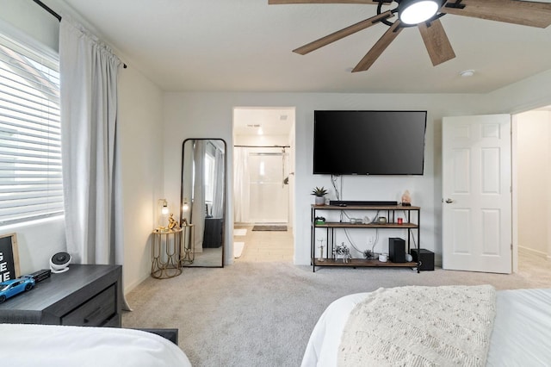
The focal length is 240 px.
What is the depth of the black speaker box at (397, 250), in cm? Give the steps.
Edge pixels: (397, 237), (397, 262)
Actual size ~ 33.6 cm
Apparent size = 262 - 237 = 25 px
Distance = focal length * actual size / apparent size = 240 * 33.6 / 25 = 322.6 cm
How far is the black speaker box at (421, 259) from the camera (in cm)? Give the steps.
Edge pixels: (410, 254), (434, 254)
Actual size ~ 31.9 cm
Apparent size = 434 - 410 = 24 px
Distance = focal length * actual size / apparent size = 240 * 31.9 / 24 = 319.0 cm
